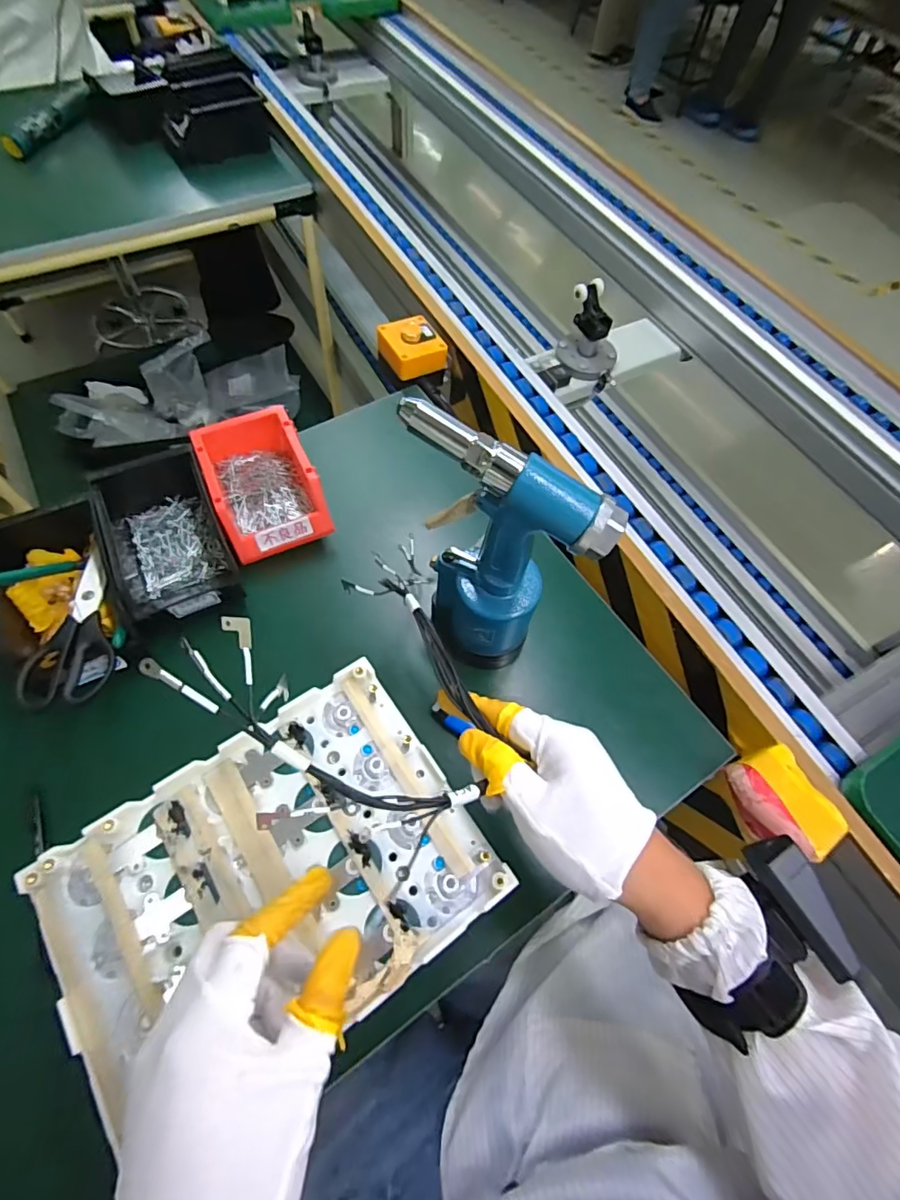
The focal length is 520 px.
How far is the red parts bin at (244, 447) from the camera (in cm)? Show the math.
Opposite edges: (236, 417), (285, 552)
Actual size across the view ≈ 16.2 cm
Apparent size = √((285 − 236)² + (552 − 417)²) = 144 px
Depth = focal length × actual size ÷ apparent size = 520 × 16.2 ÷ 144 = 58.5 cm
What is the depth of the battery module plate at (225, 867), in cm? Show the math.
Opposite edges: (66, 1036), (464, 791)
Actual size across the view ≈ 27.9 cm
Apparent size = √((464 − 66)² + (1036 − 791)²) = 467 px
Depth = focal length × actual size ÷ apparent size = 520 × 27.9 ÷ 467 = 31.1 cm
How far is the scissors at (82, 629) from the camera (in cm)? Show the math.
Opposite edges: (100, 560), (21, 705)
Actual size across the view ≈ 15.6 cm
Apparent size = √((100 − 21)² + (705 − 560)²) = 165 px
Depth = focal length × actual size ÷ apparent size = 520 × 15.6 ÷ 165 = 49.2 cm
